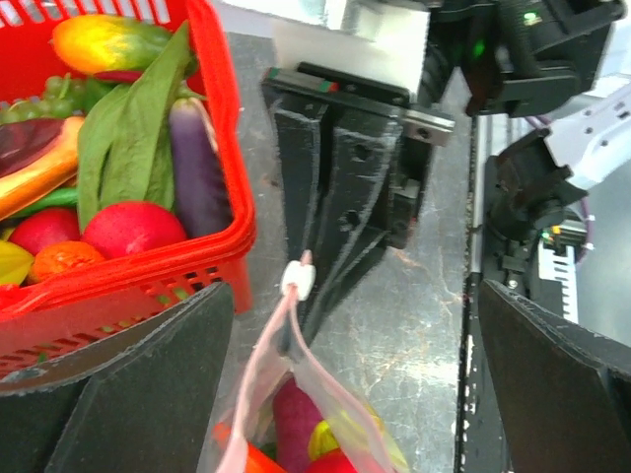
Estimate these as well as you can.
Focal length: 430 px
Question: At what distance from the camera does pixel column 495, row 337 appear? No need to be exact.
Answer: 126 mm

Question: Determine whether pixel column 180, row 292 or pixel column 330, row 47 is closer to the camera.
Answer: pixel column 330, row 47

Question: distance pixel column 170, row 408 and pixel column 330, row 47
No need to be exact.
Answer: 132 mm

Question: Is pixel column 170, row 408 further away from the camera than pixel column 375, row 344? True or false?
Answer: false

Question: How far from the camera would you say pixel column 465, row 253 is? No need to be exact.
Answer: 514 mm

